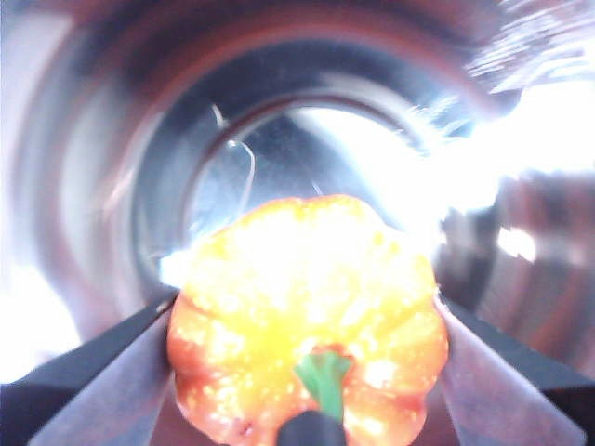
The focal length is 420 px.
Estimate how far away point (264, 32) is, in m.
0.17
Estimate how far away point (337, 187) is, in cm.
21.8
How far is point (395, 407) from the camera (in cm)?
10.5
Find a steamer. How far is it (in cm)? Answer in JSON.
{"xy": [280, 157], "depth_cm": 21.2}
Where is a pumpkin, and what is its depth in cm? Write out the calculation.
Pixel: (307, 316)
Endpoints: (170, 320), (441, 320)
Size in the image = 441 - 170 = 271 px
True size ~ 7.0 cm
Depth = focal length * true size / size in the image = 420 * 7.0 / 271 = 10.8 cm
